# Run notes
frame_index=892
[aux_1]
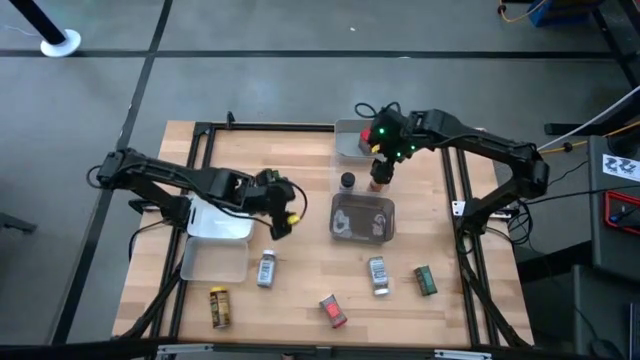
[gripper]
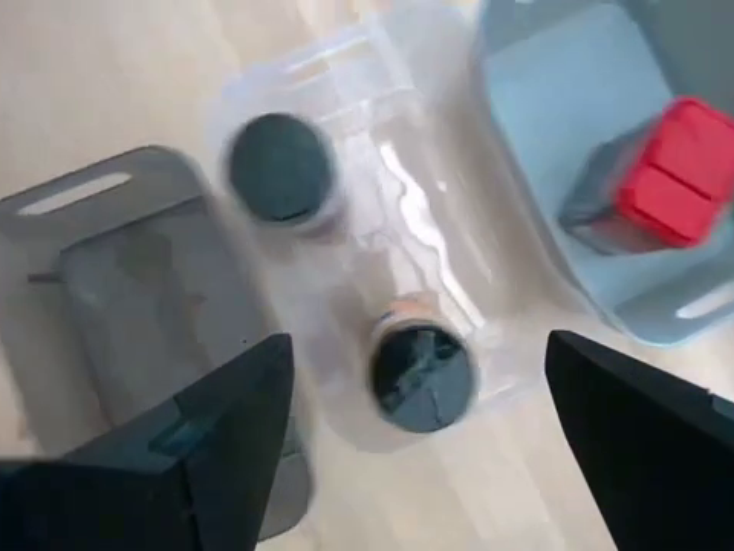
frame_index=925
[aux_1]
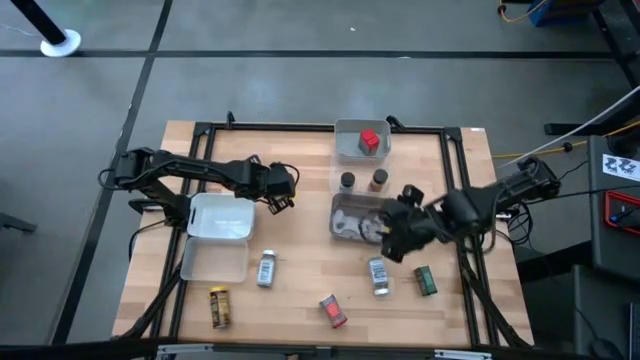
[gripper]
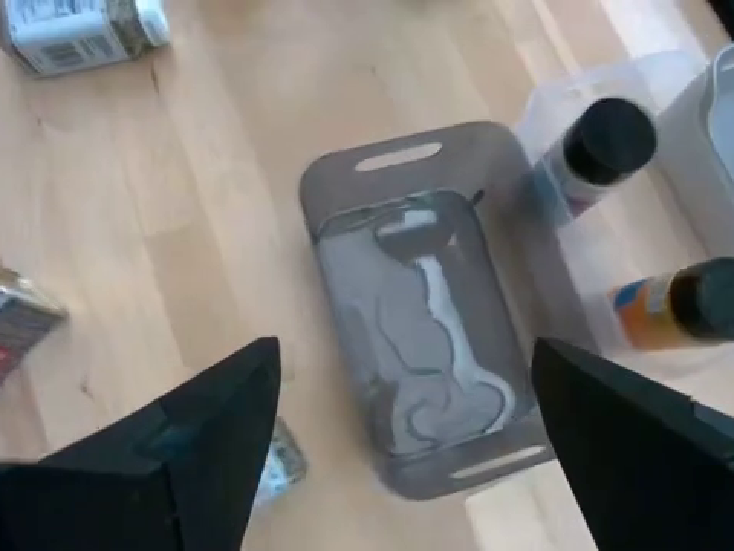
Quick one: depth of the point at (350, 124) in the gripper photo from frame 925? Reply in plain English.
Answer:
Depth: 384 millimeters.
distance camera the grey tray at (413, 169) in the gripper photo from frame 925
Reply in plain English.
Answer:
Estimated at 334 millimeters.
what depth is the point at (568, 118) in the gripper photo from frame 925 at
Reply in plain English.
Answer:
Depth: 400 millimeters.
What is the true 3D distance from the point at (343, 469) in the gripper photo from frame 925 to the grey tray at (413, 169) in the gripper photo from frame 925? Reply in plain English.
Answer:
approx 204 millimeters
